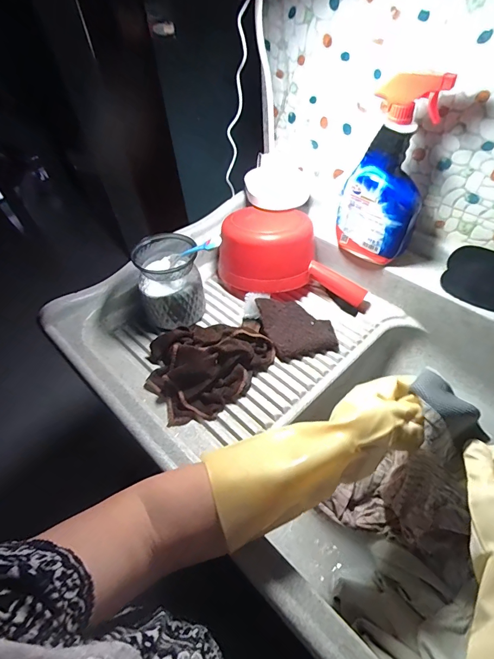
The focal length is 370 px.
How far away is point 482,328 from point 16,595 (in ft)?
2.056

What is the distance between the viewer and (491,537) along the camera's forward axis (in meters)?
0.337

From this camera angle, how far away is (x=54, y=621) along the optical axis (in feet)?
0.711

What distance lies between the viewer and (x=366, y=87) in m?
0.565

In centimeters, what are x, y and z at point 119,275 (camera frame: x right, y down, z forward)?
(-22.0, -9.3, 63.2)

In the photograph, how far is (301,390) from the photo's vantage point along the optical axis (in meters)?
0.540

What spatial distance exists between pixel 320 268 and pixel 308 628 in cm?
50.7

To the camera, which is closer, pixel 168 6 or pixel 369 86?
pixel 369 86

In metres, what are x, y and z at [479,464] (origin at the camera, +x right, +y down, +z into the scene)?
(0.242, 0.140, 0.382)

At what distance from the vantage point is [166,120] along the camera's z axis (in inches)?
48.04

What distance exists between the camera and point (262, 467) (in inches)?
14.10

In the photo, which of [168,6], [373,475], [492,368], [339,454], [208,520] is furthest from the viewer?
[168,6]

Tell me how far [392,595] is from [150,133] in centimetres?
134.8

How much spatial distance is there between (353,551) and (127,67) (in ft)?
4.284

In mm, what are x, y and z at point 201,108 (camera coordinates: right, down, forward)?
(-165, -795, 1324)

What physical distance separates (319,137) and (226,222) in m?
0.236

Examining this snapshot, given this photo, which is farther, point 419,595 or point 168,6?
point 168,6

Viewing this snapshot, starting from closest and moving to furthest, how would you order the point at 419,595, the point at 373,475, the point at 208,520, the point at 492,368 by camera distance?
the point at 208,520 < the point at 419,595 < the point at 373,475 < the point at 492,368

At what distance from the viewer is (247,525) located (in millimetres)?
347

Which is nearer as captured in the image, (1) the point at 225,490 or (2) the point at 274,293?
(1) the point at 225,490

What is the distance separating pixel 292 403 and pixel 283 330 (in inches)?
4.95

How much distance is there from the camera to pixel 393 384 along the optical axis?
44.2 cm

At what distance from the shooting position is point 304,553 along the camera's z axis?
49.4 centimetres
